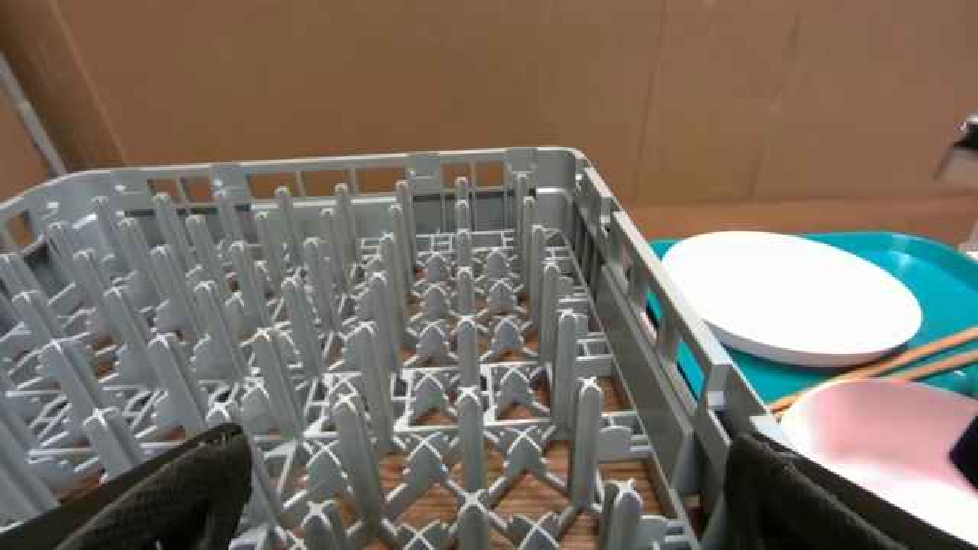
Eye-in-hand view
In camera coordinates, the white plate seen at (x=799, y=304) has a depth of 0.396m.
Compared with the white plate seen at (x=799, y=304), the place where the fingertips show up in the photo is lower.
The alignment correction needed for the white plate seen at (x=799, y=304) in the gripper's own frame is 0.249m to the right and 0.122m down.
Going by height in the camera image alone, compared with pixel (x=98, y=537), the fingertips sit higher.
